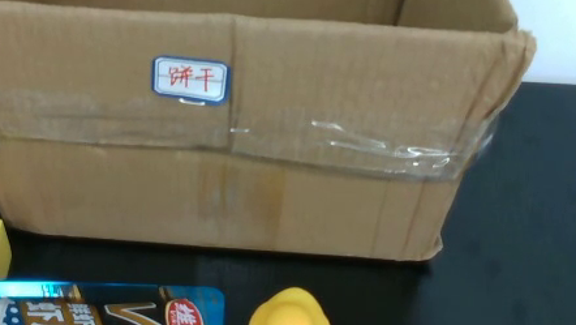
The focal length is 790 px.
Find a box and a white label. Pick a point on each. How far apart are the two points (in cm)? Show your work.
Box: at (254, 48), depth ≈ 37.5 cm
White label: at (193, 81), depth ≈ 39.3 cm
Gap across the image ≈ 3.2 cm
Depth gap = 39.3 - 37.5 = 1.8 cm
Distance = sqrt(gap across the image^2 + depth gap^2) = sqrt(3.2^2 + 1.8^2) = 3.7 cm
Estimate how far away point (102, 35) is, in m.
0.38
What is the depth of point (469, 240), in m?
0.52
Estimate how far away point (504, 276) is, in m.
0.50
